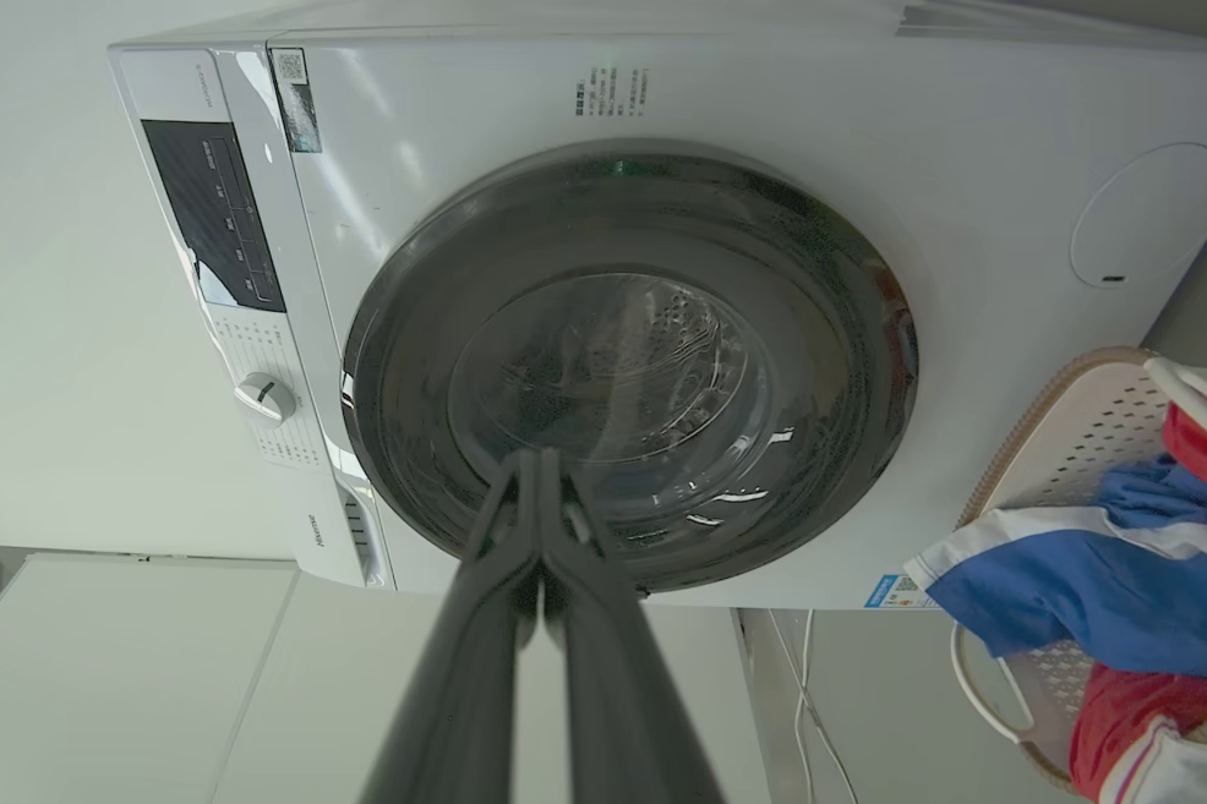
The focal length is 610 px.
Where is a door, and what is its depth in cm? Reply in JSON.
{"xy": [629, 366], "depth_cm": 57.2}
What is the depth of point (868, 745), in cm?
101.4
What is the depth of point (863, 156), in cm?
41.2
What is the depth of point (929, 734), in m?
0.843
